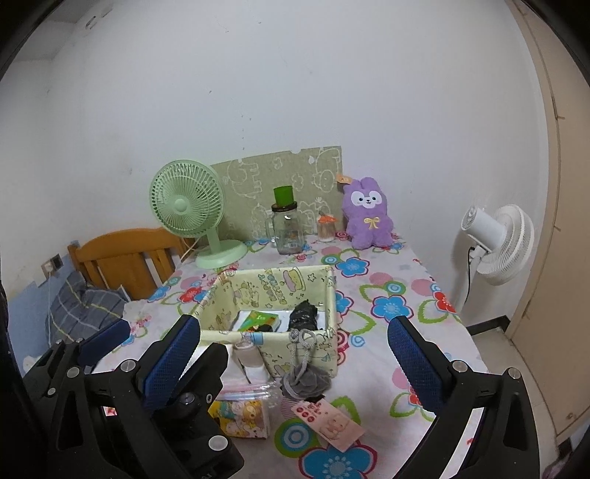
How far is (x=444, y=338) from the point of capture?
11.41 inches

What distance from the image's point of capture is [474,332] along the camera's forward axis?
95.4cm

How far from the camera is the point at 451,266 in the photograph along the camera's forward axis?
776 millimetres

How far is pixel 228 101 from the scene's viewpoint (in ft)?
1.927

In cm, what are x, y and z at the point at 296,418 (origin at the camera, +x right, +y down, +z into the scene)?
(0.4, 20.8, 23.1)

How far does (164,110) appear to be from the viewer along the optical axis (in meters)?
0.596

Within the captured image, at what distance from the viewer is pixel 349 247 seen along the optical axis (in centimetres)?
63.5

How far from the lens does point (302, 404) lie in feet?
0.803

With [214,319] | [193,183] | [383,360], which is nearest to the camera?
[383,360]

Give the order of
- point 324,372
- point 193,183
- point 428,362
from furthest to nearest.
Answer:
point 193,183 > point 324,372 > point 428,362

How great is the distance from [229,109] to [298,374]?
2.391 feet

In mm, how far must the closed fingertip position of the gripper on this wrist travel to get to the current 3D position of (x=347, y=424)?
190

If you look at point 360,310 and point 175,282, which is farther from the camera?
point 175,282

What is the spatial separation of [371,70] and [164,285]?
2.997ft

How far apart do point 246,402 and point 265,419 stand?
0.097 feet

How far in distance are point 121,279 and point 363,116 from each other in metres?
1.261

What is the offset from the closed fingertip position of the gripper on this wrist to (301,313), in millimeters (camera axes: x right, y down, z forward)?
(12, 61, 228)

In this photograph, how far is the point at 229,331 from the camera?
0.837 feet

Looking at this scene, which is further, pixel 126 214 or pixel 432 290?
pixel 126 214

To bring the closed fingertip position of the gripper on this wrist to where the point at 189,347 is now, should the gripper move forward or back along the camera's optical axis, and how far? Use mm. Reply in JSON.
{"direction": "back", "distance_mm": 36}

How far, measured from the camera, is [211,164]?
0.687 m

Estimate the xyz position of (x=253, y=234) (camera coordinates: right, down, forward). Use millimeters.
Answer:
(-140, -63, 788)

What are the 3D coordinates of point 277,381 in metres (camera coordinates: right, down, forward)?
(-0.022, 0.184, 0.286)

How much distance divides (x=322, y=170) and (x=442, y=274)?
0.646 m

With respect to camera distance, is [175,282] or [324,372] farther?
[175,282]

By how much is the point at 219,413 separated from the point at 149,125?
0.896m

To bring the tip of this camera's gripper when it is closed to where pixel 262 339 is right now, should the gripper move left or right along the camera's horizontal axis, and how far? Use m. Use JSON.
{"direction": "left", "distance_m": 0.037}
